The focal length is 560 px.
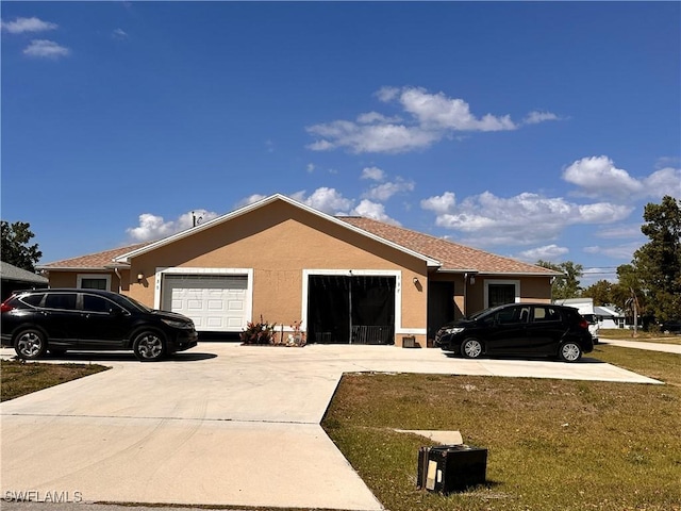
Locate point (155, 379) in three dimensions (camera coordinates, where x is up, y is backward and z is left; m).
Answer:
(-2.41, -10.94, 3.59)

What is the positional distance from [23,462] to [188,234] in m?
13.7

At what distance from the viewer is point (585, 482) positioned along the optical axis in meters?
6.22

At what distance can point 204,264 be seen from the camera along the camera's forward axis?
19375 millimetres

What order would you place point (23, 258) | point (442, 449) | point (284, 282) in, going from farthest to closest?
point (23, 258) → point (284, 282) → point (442, 449)

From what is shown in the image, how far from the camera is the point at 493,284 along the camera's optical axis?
2302cm

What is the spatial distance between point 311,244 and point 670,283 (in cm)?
4193

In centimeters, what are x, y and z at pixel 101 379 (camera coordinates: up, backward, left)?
(-238, -1081, 459)

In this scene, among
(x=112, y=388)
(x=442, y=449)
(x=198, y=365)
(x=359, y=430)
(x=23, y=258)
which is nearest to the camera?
(x=442, y=449)

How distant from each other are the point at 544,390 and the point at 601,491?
18.6ft

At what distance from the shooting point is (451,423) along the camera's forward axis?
880 centimetres

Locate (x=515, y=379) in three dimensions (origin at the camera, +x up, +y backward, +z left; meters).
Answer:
(-2.69, -12.23, -3.80)

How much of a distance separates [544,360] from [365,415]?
30.8 ft

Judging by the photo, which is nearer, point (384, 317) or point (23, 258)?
point (384, 317)

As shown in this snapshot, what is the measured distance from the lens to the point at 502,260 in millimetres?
24062

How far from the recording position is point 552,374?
13273 millimetres

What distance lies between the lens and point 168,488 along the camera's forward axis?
536cm

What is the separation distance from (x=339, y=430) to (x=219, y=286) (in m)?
12.4

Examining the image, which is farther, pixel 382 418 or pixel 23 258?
pixel 23 258

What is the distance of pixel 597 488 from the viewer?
6000mm

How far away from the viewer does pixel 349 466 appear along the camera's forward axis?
618 cm

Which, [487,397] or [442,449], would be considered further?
[487,397]

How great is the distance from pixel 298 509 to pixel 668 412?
26.4 feet
